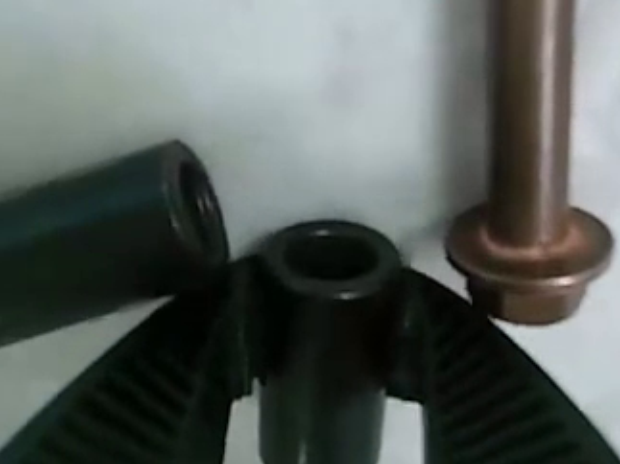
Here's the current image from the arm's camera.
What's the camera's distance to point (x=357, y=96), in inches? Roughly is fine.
Looks like 5 inches.

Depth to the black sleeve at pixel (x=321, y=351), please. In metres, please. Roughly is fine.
Close to 0.12 metres.

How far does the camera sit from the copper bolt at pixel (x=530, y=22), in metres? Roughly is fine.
I'd estimate 0.10 metres.

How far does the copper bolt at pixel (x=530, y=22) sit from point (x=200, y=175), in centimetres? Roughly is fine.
5 centimetres or so.

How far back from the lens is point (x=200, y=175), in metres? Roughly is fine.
Roughly 0.12 metres from the viewpoint.

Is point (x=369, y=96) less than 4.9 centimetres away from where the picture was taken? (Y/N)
N.

